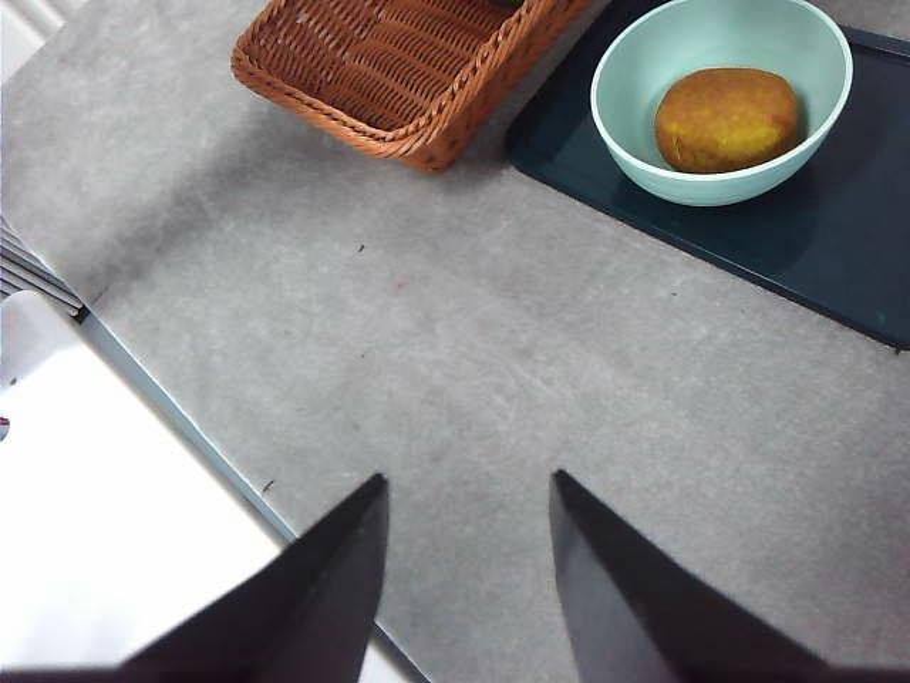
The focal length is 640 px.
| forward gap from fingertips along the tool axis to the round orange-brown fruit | 23.5cm |
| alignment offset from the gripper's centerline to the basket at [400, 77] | 4.7cm left and 8.0cm up |
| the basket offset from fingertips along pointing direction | 38.7cm |
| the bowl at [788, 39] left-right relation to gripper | Right |
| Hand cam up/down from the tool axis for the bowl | Up |
